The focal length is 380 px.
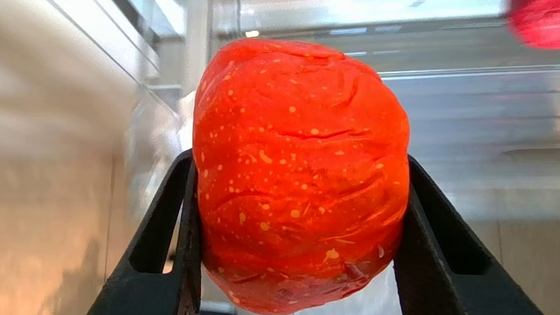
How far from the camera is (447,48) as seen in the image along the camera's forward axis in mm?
464

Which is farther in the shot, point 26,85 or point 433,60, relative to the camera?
point 26,85

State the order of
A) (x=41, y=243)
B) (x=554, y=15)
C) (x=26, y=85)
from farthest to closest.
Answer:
1. (x=41, y=243)
2. (x=26, y=85)
3. (x=554, y=15)

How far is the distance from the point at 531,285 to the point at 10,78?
1351mm

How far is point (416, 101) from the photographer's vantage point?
1.714 feet

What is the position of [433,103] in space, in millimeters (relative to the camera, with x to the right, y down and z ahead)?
(208, -73, 536)

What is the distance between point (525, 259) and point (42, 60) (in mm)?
1285

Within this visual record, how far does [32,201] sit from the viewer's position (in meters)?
1.315

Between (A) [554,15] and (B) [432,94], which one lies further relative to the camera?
(B) [432,94]

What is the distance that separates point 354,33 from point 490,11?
0.152m

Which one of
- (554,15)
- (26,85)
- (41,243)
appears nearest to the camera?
(554,15)

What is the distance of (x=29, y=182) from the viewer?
1331mm

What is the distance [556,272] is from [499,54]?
3.127ft

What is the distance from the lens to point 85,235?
1.271 metres

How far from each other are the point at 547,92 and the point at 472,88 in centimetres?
11.0

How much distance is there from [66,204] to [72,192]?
1.79 inches

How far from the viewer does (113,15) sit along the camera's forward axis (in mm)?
475

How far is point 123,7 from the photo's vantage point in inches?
18.15

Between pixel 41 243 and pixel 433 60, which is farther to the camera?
pixel 41 243

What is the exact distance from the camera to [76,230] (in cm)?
127.7

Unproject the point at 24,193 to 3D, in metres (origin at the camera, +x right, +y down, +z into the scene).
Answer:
(-0.920, 0.129, 1.325)

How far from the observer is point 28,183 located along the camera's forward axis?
1.330m

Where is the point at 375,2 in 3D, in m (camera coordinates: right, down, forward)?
(0.106, -0.175, 0.443)
